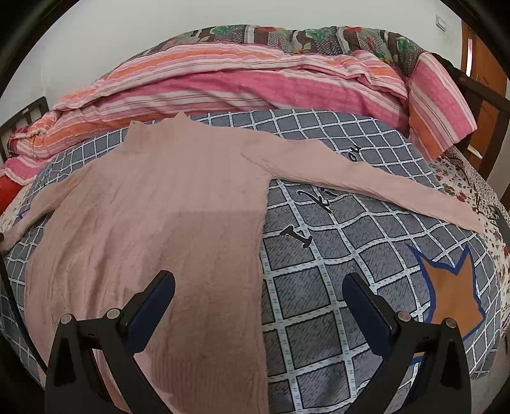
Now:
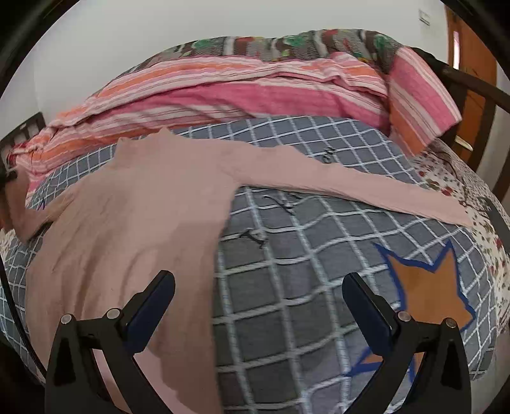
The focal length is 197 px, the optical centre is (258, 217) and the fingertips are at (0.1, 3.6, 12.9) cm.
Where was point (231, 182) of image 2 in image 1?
[261, 174]
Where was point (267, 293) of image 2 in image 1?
[319, 295]
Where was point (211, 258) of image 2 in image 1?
[256, 258]
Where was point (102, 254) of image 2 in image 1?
[115, 247]
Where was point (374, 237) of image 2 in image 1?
[407, 239]
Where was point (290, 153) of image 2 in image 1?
[318, 147]
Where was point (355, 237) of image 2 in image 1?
[392, 238]
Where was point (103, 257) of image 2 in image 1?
[117, 252]
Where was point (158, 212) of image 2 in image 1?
[182, 203]
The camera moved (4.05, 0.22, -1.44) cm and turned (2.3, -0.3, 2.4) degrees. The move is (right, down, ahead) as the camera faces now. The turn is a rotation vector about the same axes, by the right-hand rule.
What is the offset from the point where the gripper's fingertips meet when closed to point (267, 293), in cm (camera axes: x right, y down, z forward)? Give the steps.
Match in image 1: (319, 295)
Lens distortion: small
Corrected for the turn = (319, 295) rotated by (-2.3, 0.3, -2.4) degrees = (325, 302)
Parallax in x = 325 - 267 = 58 px
Pixels from centre = 325 - 258 = 67 px
Depth = (focal length × move right - pixels from centre × move ahead) / parallax = (197 × 4.05 - 67 × (-1.44)) / 58 = (797.85 - (-96.48)) / 58 = 894.33 / 58 = 15.4 cm
Right of the camera ≈ 0.8 cm
Down from the camera ≈ 6.3 cm
From the fingertips = (right, down, depth) - fingertips = (0.8, 6.3, 15.4) - (0.1, 3.6, 12.9) = (0.7, 2.7, 2.5) cm
Between the fingers? no
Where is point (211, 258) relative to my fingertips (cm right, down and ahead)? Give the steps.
Match in image 1: (256, 258)
Lens distortion: small
Corrected for the turn = (256, 258) rotated by (-2.3, 0.3, -2.4) degrees = (259, 266)
Parallax in x = 259 - 211 = 48 px
Pixels from centre = 259 - 258 = 1 px
Depth = (focal length × move right - pixels from centre × move ahead) / parallax = (197 × 4.05 - 1 × (-1.44)) / 48 = (797.85 - (-1.44)) / 48 = 799.29 / 48 = 16.7 cm
Right of the camera ≈ -4.1 cm
Down from the camera ≈ 3.6 cm
From the fingertips = (right, down, depth) - fingertips = (-4.1, 3.6, 16.7) - (0.1, 3.6, 12.9) = (-4.2, 0.0, 3.8) cm
Between the fingers? no
